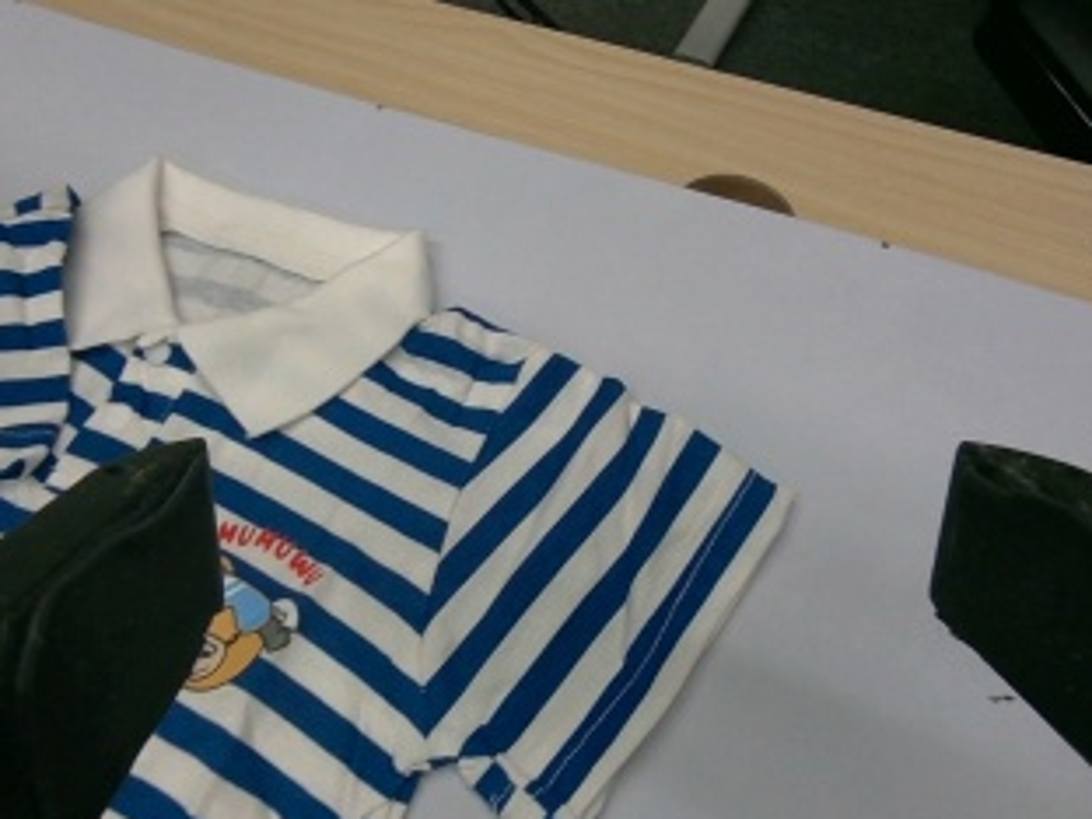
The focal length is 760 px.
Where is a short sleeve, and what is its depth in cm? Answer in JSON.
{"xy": [617, 519], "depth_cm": 21.6}
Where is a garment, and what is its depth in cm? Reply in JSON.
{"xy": [495, 533], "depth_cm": 21.7}
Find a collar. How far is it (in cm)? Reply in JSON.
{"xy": [281, 355], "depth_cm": 24.4}
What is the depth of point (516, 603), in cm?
20.6
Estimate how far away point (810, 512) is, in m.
0.217
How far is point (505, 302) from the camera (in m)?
0.258
